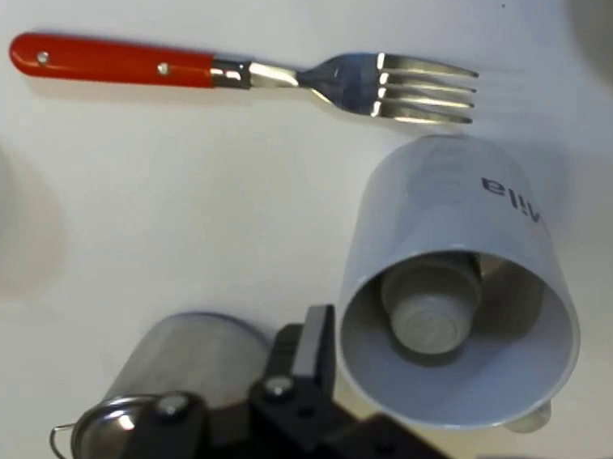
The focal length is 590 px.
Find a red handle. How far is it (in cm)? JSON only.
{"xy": [48, 56], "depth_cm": 24.3}
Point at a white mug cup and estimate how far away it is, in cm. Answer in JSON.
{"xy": [449, 203], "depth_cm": 20.7}
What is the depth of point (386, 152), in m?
0.269
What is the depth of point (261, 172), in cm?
27.8
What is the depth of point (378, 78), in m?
0.246
